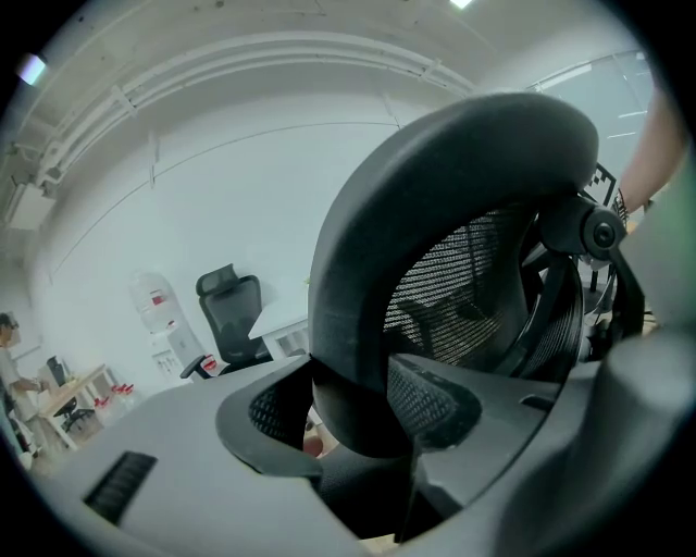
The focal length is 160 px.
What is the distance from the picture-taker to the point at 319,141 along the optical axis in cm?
135.0

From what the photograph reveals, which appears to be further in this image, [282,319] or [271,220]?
[271,220]

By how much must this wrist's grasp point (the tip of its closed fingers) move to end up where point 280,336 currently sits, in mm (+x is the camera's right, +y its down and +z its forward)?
(-378, 278, 715)

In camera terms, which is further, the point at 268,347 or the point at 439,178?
the point at 268,347

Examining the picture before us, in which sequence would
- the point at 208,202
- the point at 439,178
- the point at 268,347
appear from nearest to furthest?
the point at 439,178 → the point at 268,347 → the point at 208,202

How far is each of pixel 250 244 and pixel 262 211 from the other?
11.81 inches

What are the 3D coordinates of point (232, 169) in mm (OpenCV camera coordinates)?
(-1050, -965, 1150)

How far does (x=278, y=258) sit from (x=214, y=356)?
44.60 inches

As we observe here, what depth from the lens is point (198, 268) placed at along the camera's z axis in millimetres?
1146

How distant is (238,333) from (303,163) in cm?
159.9

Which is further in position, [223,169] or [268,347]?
[223,169]

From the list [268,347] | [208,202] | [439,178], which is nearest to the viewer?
[439,178]

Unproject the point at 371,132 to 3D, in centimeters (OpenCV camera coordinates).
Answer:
(25.8, -161.7, 149.6)

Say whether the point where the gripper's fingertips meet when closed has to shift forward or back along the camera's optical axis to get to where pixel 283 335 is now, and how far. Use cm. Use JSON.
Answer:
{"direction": "forward", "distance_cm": 72.5}

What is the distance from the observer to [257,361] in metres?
1.076

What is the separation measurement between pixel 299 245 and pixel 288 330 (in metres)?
0.794

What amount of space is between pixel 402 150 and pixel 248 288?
1400 millimetres

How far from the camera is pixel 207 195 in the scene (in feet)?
3.638

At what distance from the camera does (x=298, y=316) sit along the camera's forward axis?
2.841ft

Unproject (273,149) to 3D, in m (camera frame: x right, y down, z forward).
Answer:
(-0.699, -1.181, 1.238)

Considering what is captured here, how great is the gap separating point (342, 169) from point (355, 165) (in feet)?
0.491

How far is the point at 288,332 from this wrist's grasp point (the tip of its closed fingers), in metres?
0.847

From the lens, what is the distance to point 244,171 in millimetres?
1186

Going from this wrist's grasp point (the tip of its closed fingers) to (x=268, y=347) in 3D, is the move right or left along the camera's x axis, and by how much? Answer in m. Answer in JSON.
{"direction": "left", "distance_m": 0.436}

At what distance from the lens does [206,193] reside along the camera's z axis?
3.616ft

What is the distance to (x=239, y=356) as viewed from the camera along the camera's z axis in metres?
1.141

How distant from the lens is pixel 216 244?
3.879 ft
